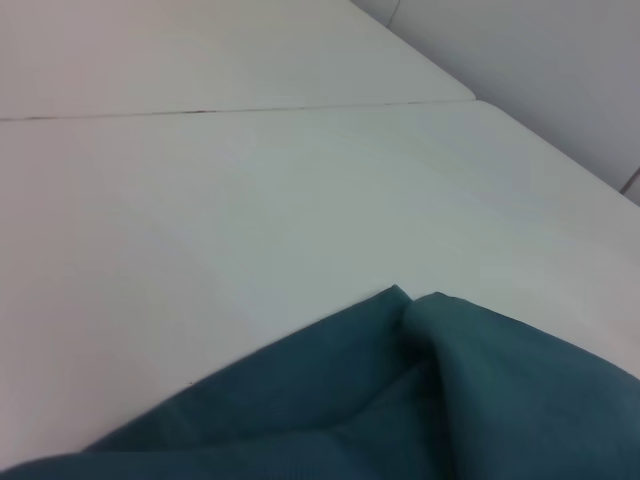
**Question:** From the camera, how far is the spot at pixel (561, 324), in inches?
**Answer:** about 15.9 in

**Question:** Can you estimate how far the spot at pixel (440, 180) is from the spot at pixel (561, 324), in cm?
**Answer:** about 15.9 cm

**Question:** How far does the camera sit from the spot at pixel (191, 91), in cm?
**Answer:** about 44.5 cm

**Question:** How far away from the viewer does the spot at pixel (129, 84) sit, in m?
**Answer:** about 0.415 m

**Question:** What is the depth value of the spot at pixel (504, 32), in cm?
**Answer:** about 76.6 cm

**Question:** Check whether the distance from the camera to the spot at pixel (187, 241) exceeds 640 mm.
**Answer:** no

